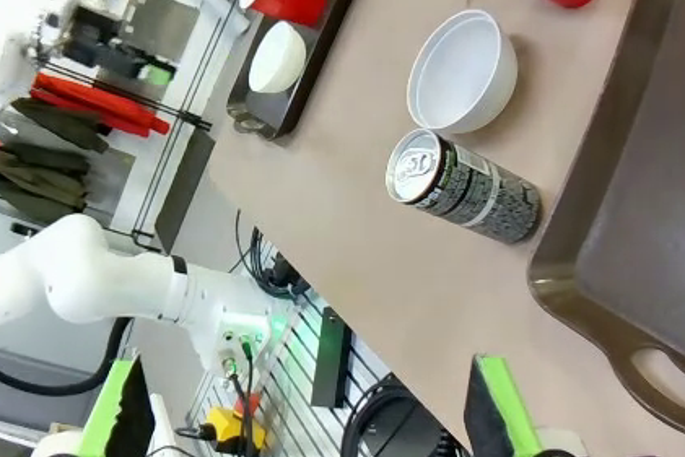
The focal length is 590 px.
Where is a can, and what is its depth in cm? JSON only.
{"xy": [438, 176], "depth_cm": 36.5}
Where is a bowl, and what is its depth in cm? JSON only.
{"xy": [466, 67], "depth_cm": 52.8}
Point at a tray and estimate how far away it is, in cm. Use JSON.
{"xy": [676, 244], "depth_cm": 30.9}
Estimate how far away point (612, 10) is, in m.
0.403
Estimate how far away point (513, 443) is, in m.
0.101
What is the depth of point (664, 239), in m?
0.317
